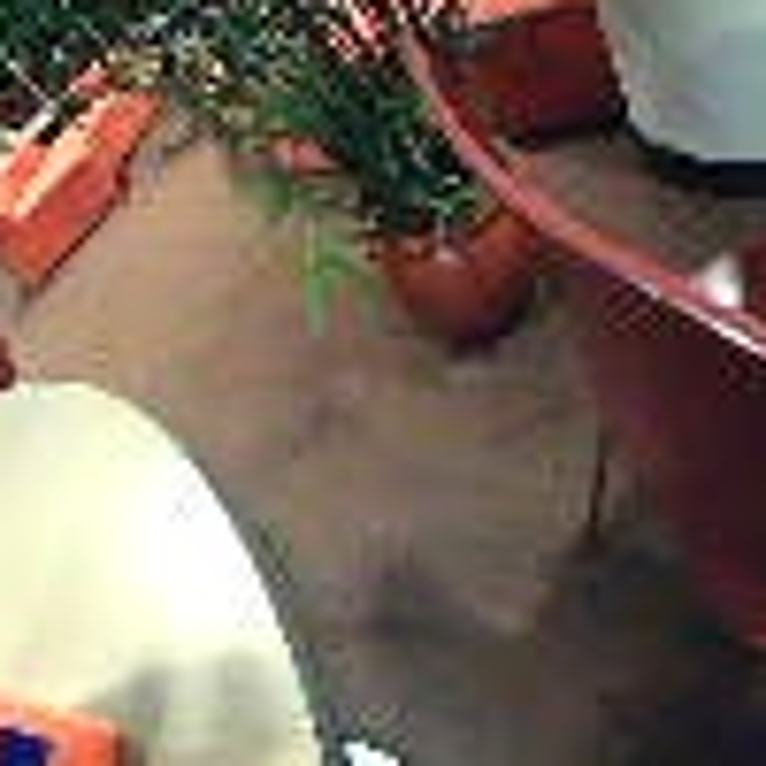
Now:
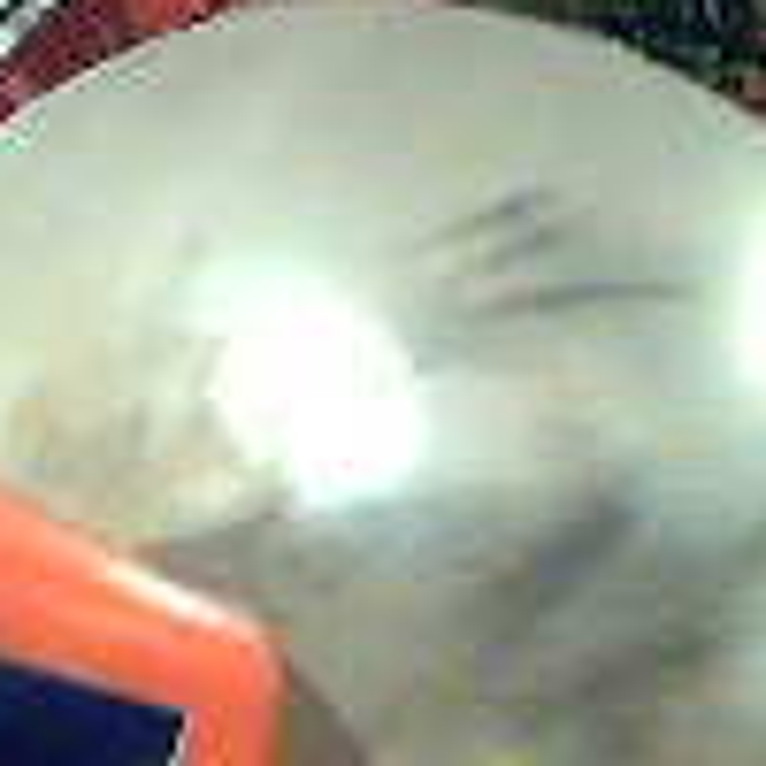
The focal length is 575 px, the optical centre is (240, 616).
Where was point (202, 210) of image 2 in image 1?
[1, 538]
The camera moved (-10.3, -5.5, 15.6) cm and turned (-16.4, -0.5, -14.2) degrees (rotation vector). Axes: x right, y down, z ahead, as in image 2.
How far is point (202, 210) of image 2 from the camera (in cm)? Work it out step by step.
In image 1: (1, 538)
Lens distortion: too large to triangulate
Depth ≈ 14.2 cm
